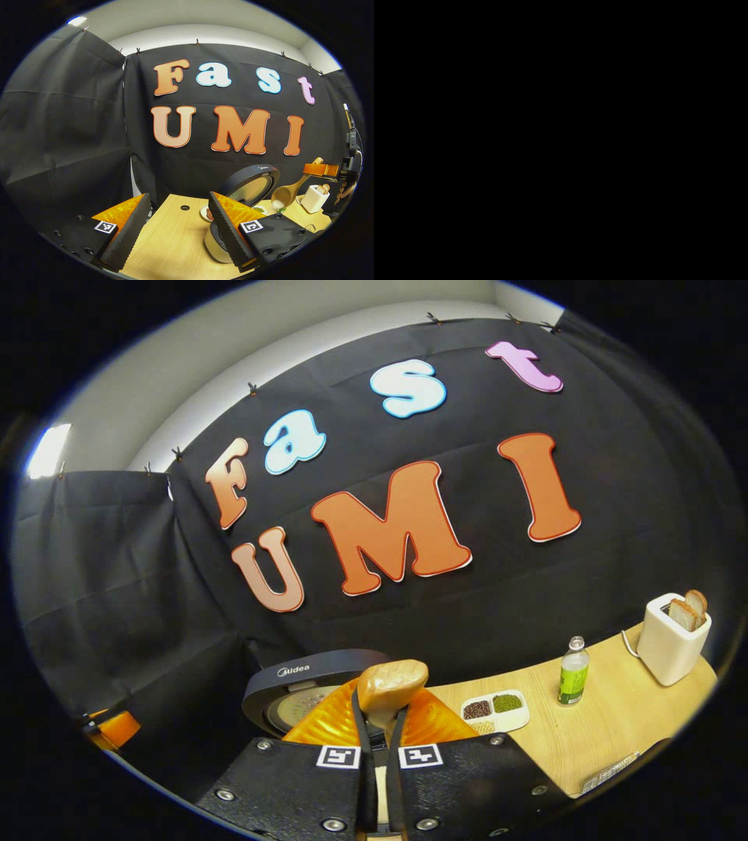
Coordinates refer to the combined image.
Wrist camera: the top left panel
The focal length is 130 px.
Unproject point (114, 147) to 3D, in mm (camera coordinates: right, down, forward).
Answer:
(-524, 61, 791)

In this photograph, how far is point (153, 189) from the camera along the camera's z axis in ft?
3.528

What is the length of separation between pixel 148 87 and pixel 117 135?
491 mm

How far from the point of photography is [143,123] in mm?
945

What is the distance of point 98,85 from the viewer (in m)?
0.611

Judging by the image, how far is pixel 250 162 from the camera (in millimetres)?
752

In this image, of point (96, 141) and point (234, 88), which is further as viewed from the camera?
point (234, 88)

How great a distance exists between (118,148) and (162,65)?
82.9 cm

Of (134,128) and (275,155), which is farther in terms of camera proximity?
(134,128)

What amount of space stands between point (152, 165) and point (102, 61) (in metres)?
1.077

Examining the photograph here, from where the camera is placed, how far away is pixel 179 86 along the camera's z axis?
32.08 inches

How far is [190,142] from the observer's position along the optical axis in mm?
845

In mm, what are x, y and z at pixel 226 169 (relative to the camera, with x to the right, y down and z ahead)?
(274, 227, 796)

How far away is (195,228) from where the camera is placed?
1.566 ft

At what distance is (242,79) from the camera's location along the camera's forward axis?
0.710 metres

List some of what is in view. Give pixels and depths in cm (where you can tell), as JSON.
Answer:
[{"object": "table", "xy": [169, 241]}, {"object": "wooden spoon", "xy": [288, 191]}, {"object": "open rice cooker", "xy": [249, 189], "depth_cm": 34.5}]

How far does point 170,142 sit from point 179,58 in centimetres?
76.2

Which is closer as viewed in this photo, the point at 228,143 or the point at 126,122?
the point at 228,143
